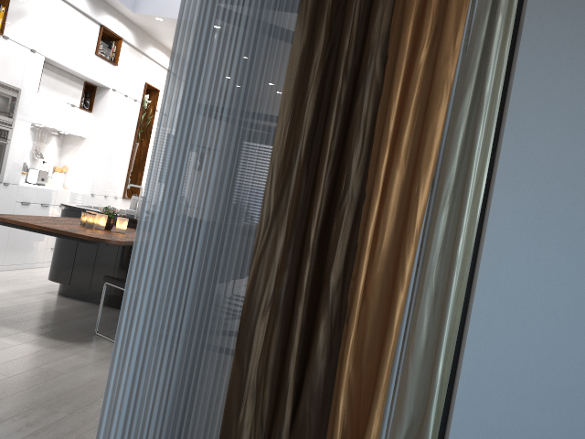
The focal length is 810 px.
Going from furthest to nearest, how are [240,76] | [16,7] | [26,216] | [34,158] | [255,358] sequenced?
[34,158]
[16,7]
[26,216]
[240,76]
[255,358]

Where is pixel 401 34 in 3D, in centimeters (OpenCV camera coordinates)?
(42, -72, 314)

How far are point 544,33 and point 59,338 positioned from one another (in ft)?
13.4

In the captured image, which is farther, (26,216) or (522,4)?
(26,216)

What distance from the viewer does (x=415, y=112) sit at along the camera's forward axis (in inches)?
125

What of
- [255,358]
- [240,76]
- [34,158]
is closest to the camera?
[255,358]

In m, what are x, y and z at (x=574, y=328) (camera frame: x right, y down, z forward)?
(1.05, 0.40, 3.15)

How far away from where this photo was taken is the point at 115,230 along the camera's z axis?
682 cm

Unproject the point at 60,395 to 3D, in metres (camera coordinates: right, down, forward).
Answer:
(-1.27, 0.96, 4.42)

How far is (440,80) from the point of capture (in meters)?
3.12

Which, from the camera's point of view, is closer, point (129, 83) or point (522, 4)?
point (522, 4)

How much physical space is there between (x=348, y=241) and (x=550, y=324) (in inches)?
31.8

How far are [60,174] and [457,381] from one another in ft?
27.0

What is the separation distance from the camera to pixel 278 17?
3303mm

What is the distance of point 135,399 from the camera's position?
3.35m

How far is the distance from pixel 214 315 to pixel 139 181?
30.9ft

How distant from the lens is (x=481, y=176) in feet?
10.3

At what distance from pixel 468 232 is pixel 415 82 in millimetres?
607

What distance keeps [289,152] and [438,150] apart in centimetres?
56

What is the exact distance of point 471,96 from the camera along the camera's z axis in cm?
313

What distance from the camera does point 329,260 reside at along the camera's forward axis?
3155 mm

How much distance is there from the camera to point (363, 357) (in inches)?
124

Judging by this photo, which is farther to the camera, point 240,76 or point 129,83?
point 129,83
